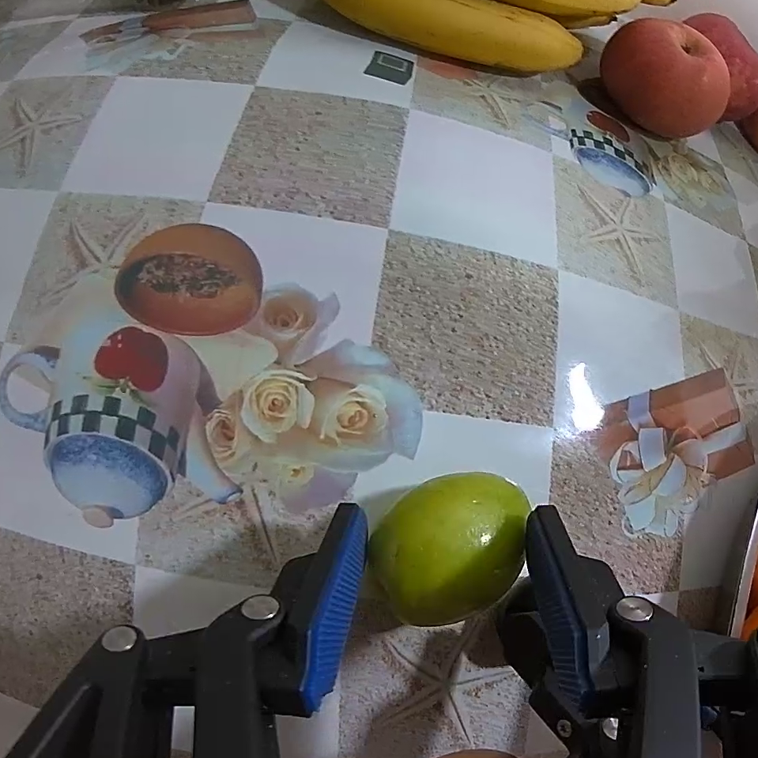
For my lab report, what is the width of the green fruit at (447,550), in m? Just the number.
0.046
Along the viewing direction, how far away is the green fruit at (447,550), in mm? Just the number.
116
